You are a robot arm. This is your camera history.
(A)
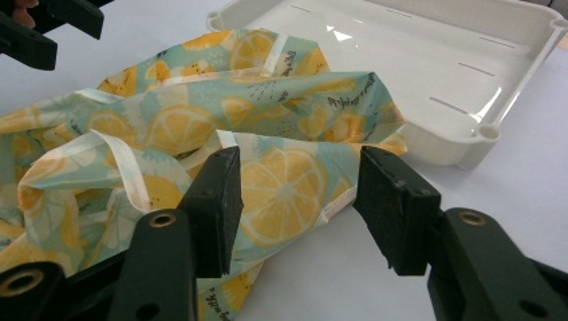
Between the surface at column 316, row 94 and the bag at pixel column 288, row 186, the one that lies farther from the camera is the surface at column 316, row 94.
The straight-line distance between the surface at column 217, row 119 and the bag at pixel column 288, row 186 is 5.3cm.
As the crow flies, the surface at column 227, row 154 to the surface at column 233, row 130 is 6.6cm.
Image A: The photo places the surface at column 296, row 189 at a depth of 14.9cm.
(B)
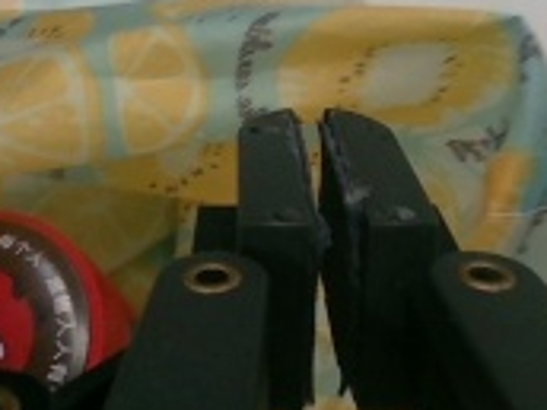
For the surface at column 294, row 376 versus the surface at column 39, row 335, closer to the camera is the surface at column 294, row 376.
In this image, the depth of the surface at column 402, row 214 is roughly 7.9cm.
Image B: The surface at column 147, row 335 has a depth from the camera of 6.4cm.
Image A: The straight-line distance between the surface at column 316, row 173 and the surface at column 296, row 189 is 1.3cm.
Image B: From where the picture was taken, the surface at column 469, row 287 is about 7.2cm away.
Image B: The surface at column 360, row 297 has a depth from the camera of 8.0cm.
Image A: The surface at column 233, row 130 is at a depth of 16.5cm.
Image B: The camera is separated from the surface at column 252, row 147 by 9.7cm.
